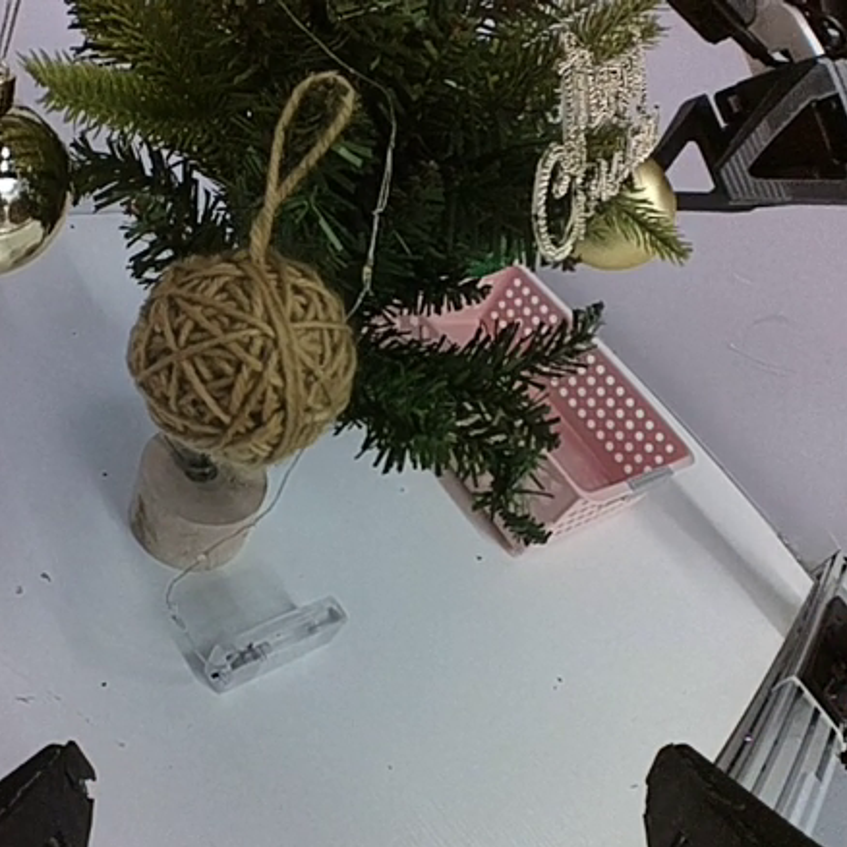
To slide the twine ball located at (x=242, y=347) toward the centre of the photo, which side of it should I push, left or right? Return JSON.
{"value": "left"}
Which way should the camera turn, right or left, for the twine ball to leave the frame before whatever is at the centre of the current view does? Return JSON.
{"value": "right"}
